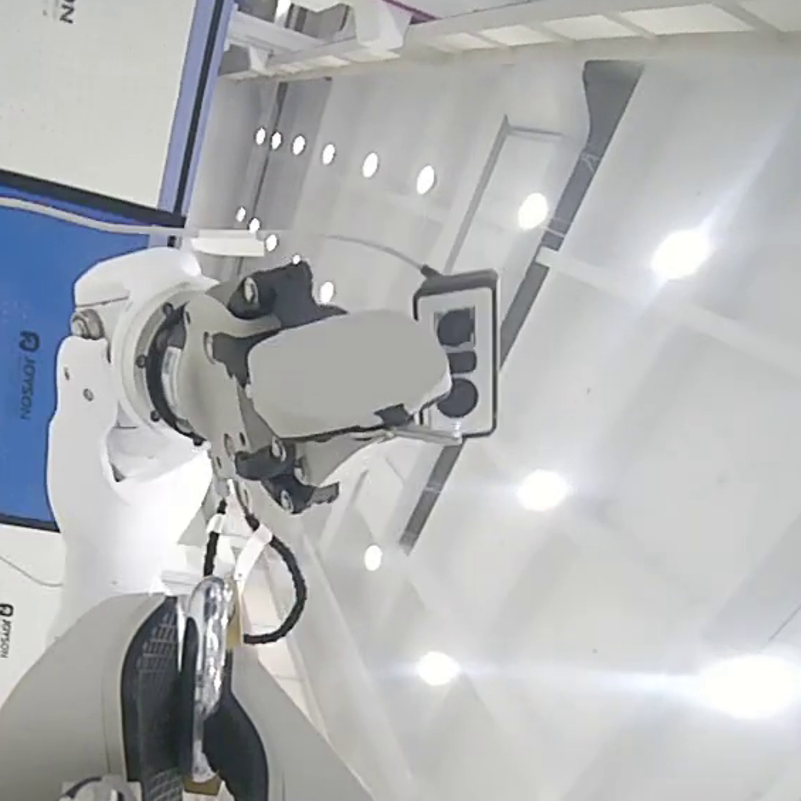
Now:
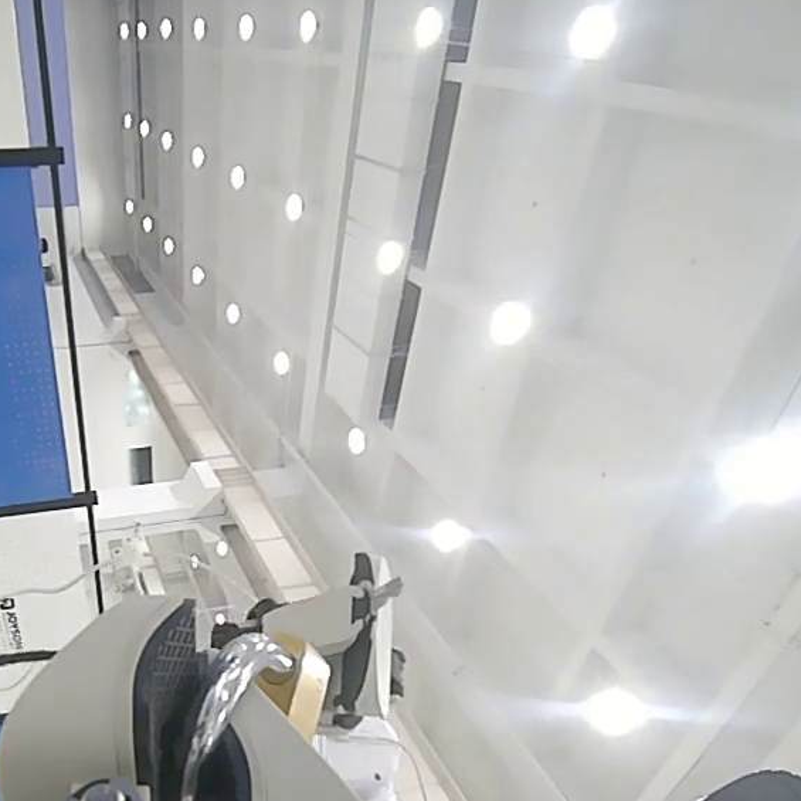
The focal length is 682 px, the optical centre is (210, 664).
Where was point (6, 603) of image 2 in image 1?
[4, 609]
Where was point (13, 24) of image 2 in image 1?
[174, 100]
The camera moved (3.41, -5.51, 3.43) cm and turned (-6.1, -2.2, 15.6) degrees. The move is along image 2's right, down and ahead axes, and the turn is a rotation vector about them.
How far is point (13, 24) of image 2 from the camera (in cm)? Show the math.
Match in image 1: (174, 100)
Lens distortion: too large to triangulate
Depth by eye ≈ 208.4 cm
